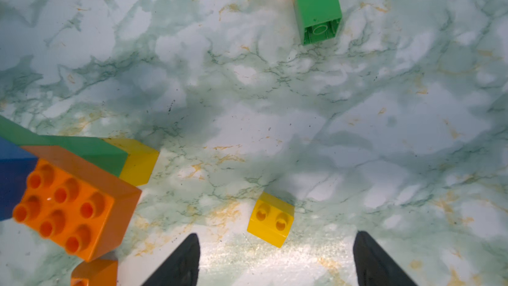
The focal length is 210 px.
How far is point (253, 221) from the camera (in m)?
0.159
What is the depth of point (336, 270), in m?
0.177
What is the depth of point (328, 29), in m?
0.185
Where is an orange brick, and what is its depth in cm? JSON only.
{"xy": [78, 203], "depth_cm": 10.0}
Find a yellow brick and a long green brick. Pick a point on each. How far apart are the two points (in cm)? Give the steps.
Yellow brick: pixel (273, 214), depth ~ 15.9 cm
Long green brick: pixel (318, 10), depth ~ 16.6 cm
Offset across the image ~ 15.5 cm
Depth offset = 16.6 - 15.9 = 0.7 cm
Straight-line distance = sqrt(offset across the image**2 + depth offset**2) = sqrt(15.5**2 + 0.7**2) = 15.5 cm
